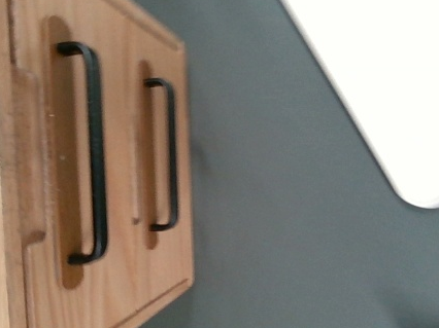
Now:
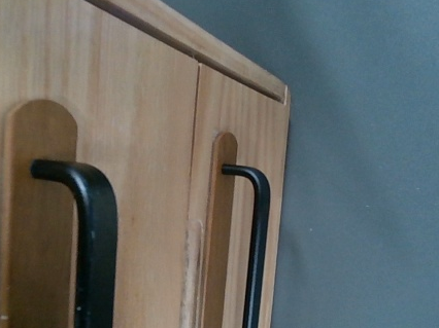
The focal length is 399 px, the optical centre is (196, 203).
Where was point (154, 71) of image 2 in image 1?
[101, 14]
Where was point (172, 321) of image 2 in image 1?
[126, 167]
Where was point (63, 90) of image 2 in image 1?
[63, 13]
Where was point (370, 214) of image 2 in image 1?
[244, 119]
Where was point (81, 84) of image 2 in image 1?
[70, 14]
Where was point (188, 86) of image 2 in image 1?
[120, 27]
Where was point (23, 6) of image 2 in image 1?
out of view
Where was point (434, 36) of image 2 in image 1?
[265, 2]
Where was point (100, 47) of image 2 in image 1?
out of view
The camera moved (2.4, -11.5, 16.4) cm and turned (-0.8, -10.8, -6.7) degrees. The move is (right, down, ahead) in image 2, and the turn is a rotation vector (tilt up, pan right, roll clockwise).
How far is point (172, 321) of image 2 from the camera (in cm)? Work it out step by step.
Match in image 1: (126, 167)
Lens distortion: small
With the camera's turn undone = (126, 167) rotated by (0.8, 10.8, 6.7) degrees = (207, 158)
Shift in y = 158 - 321 = -163 px
Pixels from centre = 158 - 203 = -45 px
Depth = (focal length * move down - pixels from centre * move ahead) / shift = (399 * (-11.5) - (-45) * 16.4) / (-163) = (-4588.5 - (-738)) / (-163) = -3850.5 / (-163) = 23.6 cm
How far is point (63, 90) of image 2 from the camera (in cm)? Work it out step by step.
Match in image 1: (63, 13)
Lens distortion: small
With the camera's turn undone = (63, 13) rotated by (0.8, 10.8, 6.7) degrees = (164, 4)
Shift in x = 164 - 63 = 101 px
Pixels from centre = 164 - 196 = -32 px
Depth = (focal length * move right - pixels from centre * move ahead) / shift = (399 * 2.4 - (-32) * 16.4) / 101 = (957.6 - (-524.8)) / 101 = 1482.4 / 101 = 14.7 cm
